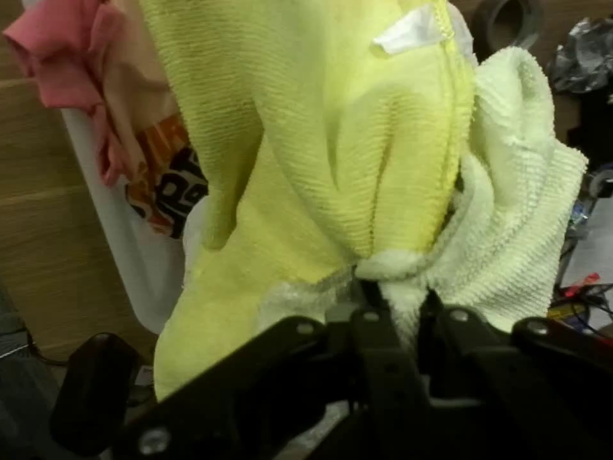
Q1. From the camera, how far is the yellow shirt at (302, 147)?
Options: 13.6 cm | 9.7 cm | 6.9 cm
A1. 13.6 cm

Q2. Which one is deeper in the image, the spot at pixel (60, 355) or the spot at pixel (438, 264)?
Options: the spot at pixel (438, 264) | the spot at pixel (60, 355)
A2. the spot at pixel (60, 355)

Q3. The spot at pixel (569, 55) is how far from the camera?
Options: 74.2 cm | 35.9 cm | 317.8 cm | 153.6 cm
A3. 74.2 cm

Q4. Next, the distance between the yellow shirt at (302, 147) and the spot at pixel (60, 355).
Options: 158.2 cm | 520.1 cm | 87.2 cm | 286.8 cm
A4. 87.2 cm

